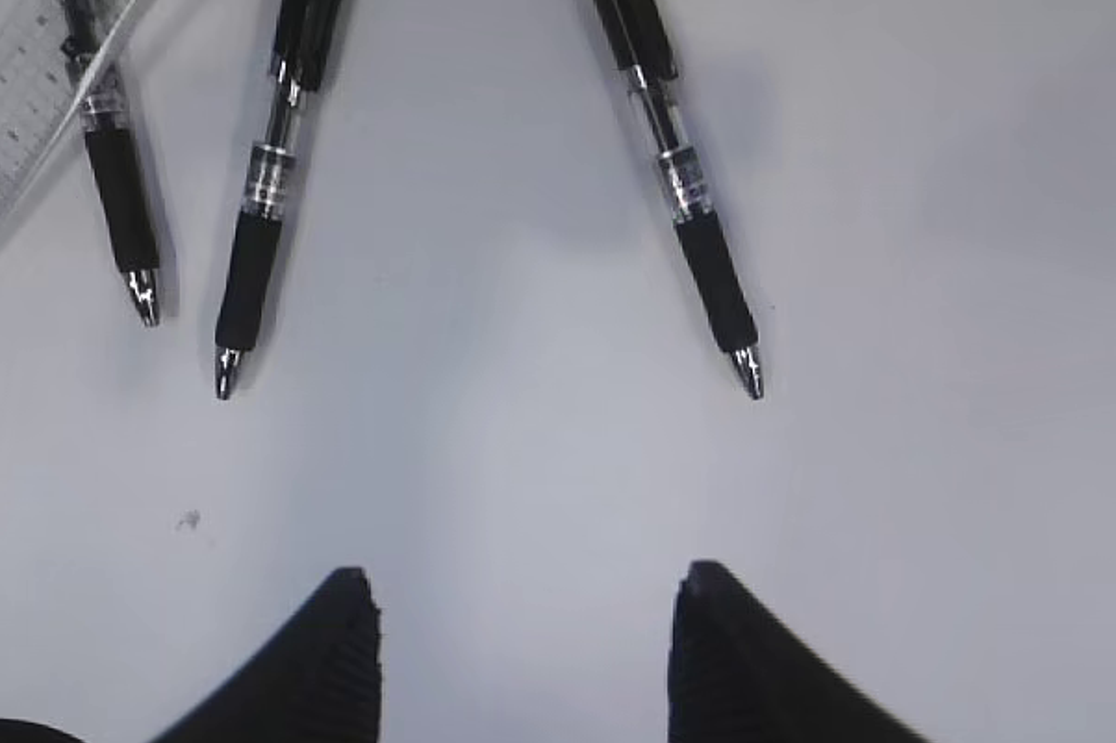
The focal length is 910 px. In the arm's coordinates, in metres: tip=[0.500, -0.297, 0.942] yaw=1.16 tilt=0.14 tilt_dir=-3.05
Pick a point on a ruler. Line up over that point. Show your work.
Ruler: at (10, 115)
Spot straight below the gripper: (542, 334)
Error right in the picture ≈ -0.146 m
Error up in the picture ≈ 0.060 m
Picture right, in the arm's axes = (cos(yaw), sin(yaw)) = (cos(1.16), sin(1.16)) = (0.399, 0.917)
Picture up, in the arm's axes = (-sin(yaw), cos(yaw)) = (-0.917, 0.399)
Move = error right × picture right + error up × picture up = -0.146 × (0.399, 0.917) + 0.060 × (-0.917, 0.399) = (-0.113, -0.110) m
Goal = tip + move = (0.500, -0.297) + (-0.113, -0.110) = (0.387, -0.407) m
Distance to move = √((-0.113)² + (-0.110)²) = 0.158 m
Lined up to begin with (within 0.02 m)? 0.158 ≥ 0.02, so no
